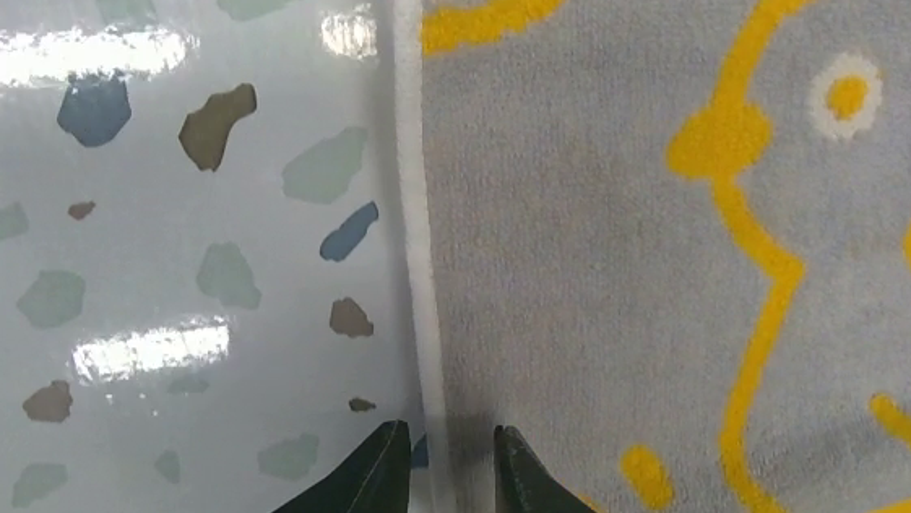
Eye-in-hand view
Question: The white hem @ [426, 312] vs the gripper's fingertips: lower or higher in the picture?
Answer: higher

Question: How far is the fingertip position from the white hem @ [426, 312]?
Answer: about 30 millimetres

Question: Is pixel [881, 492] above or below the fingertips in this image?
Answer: below

